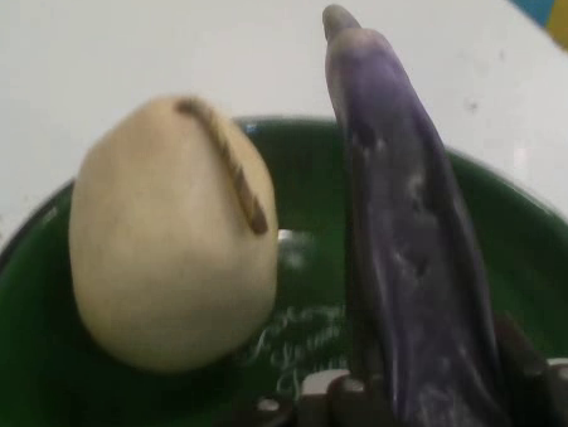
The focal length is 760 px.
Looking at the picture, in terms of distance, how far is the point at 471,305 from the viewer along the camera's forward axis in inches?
6.52

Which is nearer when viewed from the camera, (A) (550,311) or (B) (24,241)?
(B) (24,241)

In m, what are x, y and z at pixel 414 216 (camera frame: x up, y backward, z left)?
(-0.001, -0.175, -0.030)

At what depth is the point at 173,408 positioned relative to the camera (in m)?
0.253

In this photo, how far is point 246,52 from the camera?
0.417 metres

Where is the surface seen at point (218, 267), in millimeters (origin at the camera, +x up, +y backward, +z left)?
(-16, -219, 19)

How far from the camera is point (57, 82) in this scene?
380 millimetres

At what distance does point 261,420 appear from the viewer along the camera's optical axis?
13.5 centimetres

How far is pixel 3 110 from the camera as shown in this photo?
360mm

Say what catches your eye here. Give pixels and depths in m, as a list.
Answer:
- beige egg-shaped toy potato (173, 237): 0.214 m
- eggplant (412, 267): 0.169 m

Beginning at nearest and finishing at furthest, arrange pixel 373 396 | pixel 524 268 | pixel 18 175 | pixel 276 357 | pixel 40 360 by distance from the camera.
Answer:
pixel 373 396 < pixel 40 360 < pixel 276 357 < pixel 524 268 < pixel 18 175

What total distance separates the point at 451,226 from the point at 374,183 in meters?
0.020

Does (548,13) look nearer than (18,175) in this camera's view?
No

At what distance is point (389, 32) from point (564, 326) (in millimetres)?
229

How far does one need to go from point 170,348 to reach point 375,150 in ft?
0.315

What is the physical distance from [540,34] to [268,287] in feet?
0.996

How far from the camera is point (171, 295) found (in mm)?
220

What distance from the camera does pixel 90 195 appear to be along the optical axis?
0.225 metres
